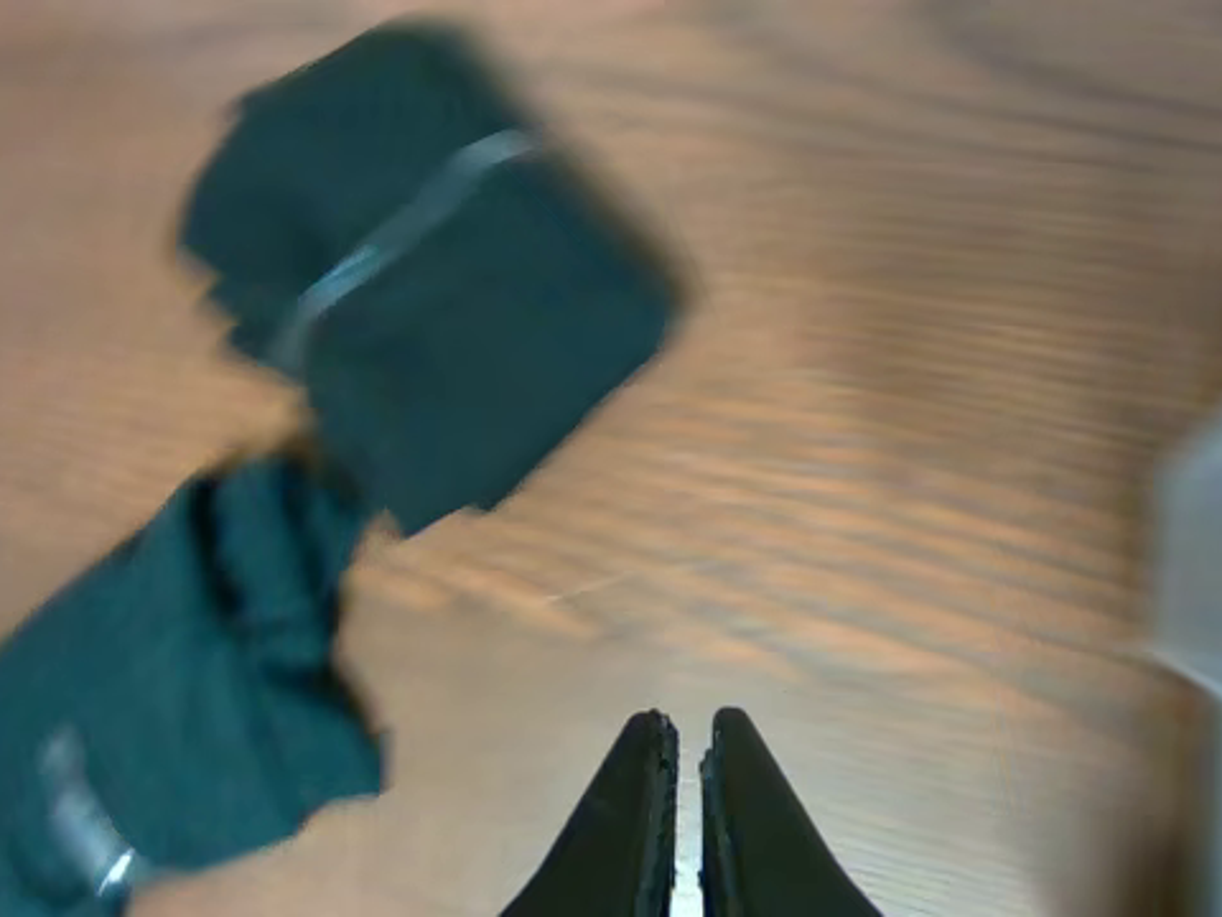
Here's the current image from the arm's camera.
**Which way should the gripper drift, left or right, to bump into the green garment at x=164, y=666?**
left

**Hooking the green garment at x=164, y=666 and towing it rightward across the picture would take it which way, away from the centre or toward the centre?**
toward the centre

